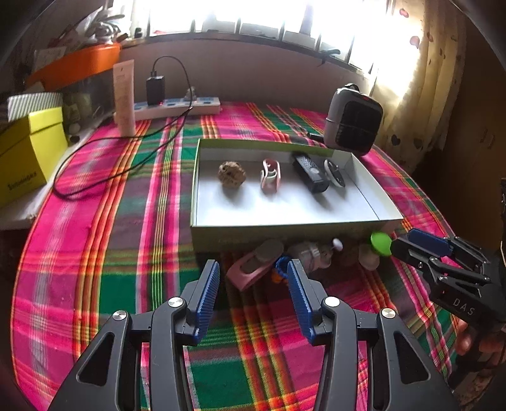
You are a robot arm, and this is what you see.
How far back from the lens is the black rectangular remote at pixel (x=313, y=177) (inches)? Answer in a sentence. The camera sees the black rectangular remote at pixel (x=313, y=177) at a depth of 9.1in.
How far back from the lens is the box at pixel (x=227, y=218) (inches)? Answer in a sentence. The camera sees the box at pixel (x=227, y=218) at a depth of 7.6in.
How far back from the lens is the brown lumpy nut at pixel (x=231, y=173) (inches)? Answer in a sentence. The camera sees the brown lumpy nut at pixel (x=231, y=173) at a depth of 8.3in.
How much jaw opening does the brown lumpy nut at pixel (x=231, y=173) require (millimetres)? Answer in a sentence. A gripper closing on the brown lumpy nut at pixel (x=231, y=173) needs an opening of about 31mm.
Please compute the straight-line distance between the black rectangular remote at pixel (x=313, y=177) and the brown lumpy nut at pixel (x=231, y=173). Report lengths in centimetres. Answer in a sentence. The Euclidean distance from the black rectangular remote at pixel (x=313, y=177) to the brown lumpy nut at pixel (x=231, y=173) measures 10.2cm.
